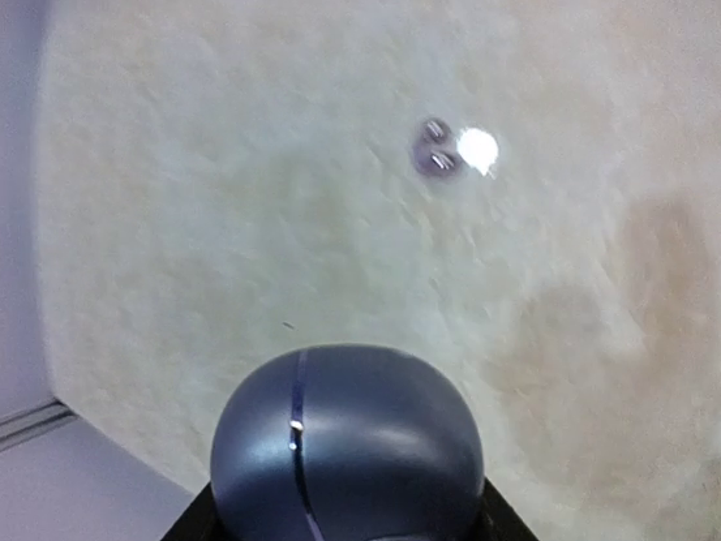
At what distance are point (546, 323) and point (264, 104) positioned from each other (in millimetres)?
213

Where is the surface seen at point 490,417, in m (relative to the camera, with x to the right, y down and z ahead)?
(0.075, 0.084, 0.237)

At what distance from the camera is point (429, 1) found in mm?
211

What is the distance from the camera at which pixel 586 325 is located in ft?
0.68

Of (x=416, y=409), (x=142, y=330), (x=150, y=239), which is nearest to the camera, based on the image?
(x=416, y=409)

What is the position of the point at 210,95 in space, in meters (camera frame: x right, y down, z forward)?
(-0.105, -0.123, 0.284)

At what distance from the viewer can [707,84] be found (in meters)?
0.16

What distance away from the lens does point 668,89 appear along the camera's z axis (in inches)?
6.64

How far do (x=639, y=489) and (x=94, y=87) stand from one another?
1.745ft

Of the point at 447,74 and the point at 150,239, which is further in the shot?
the point at 150,239

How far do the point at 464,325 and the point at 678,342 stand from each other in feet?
0.39

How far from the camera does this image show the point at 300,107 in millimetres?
255

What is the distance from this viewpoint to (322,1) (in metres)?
0.24

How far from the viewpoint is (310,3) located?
24.0 cm

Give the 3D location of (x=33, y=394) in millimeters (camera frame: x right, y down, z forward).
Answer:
(-448, 173, 480)

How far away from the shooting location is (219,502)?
2.56 inches

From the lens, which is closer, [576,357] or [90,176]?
[576,357]

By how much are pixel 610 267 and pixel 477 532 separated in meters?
0.17

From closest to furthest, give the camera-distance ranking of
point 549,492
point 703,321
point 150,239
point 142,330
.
point 703,321, point 549,492, point 150,239, point 142,330

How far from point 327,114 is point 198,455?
1.004 ft

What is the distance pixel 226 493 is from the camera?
0.209ft

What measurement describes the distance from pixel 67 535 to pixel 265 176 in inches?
16.35
